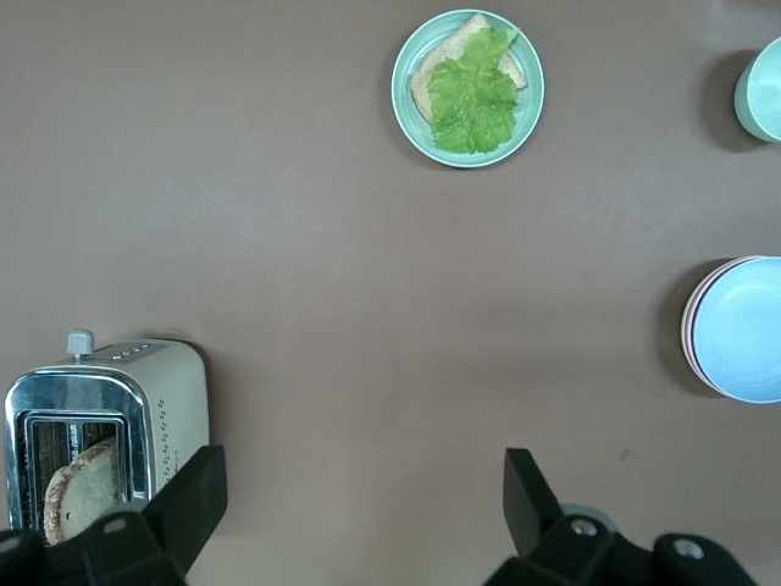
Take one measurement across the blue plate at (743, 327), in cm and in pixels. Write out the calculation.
Real size: about 18.3 cm
Edges: (736, 266), (736, 398)
Size in pixels = 398 - 266 = 132 px
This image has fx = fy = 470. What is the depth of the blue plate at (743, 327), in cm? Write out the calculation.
Depth = focal length * real size / size in pixels = 470 * 18.3 / 132 = 65.2 cm
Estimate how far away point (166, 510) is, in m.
0.115
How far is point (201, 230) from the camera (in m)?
0.646
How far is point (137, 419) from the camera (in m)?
0.489
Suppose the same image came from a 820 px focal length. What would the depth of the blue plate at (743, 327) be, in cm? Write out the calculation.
Depth = focal length * real size / size in pixels = 820 * 18.3 / 132 = 113.7 cm
